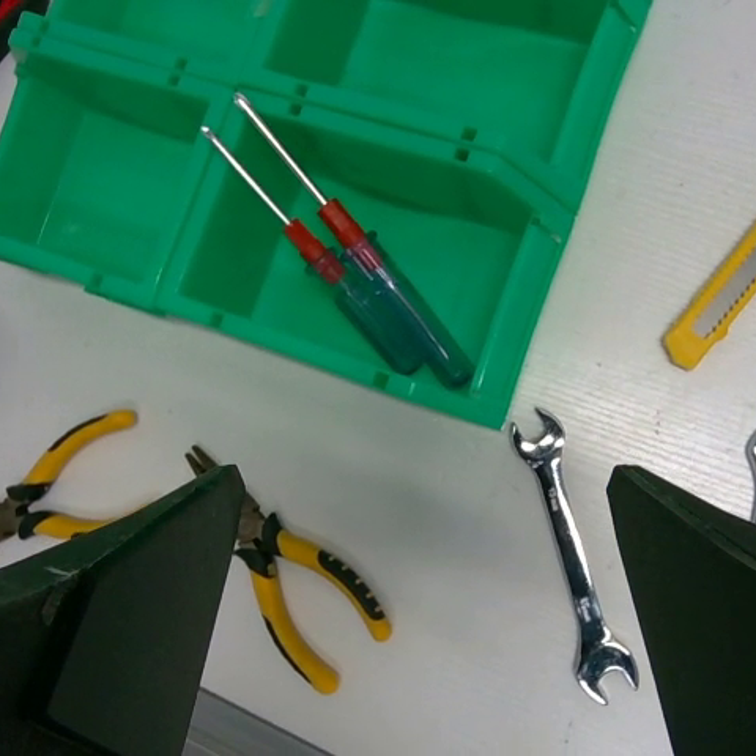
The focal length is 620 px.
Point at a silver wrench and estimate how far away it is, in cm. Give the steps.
Location: (600, 654)
Endpoints: (535, 442), (606, 673)
Size in the image = sqrt((606 - 535)**2 + (673 - 442)**2) = 242 px
Real size ~ 12.6 cm
Depth = focal length * real size / size in the image = 620 * 12.6 / 242 = 32.3 cm
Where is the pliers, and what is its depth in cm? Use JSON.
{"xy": [263, 539], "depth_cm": 35.2}
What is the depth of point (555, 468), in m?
0.337
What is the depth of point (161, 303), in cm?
30.4
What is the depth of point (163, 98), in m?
0.330
